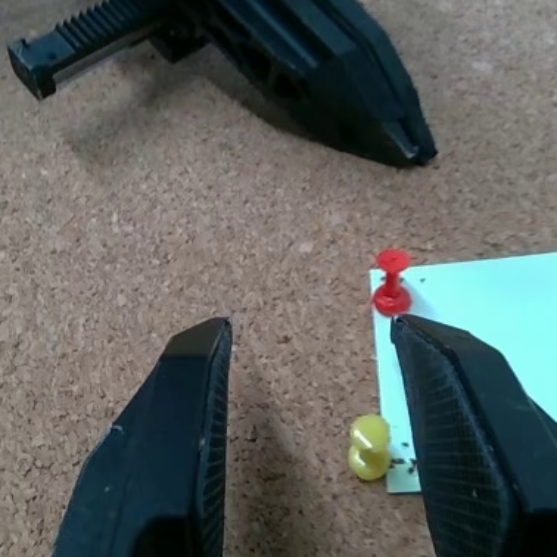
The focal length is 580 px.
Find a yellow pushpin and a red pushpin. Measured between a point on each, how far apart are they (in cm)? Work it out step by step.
Yellow pushpin: at (369, 448), depth ~ 9.5 cm
Red pushpin: at (391, 285), depth ~ 12.1 cm
Difference in the image plane ~ 2.9 cm
Depth difference = 12.1 - 9.5 = 2.6 cm
Straight-line distance = sqrt(difference in the image plane**2 + depth difference**2) = sqrt(2.9**2 + 2.6**2) = 3.9 cm
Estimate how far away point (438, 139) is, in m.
0.155
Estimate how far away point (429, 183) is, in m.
0.147
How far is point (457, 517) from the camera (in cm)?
7.3
